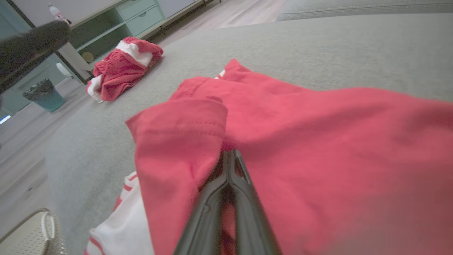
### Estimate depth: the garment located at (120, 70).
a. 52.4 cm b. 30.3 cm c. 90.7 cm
b.

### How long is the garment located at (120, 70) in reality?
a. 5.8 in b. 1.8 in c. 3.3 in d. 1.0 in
a.

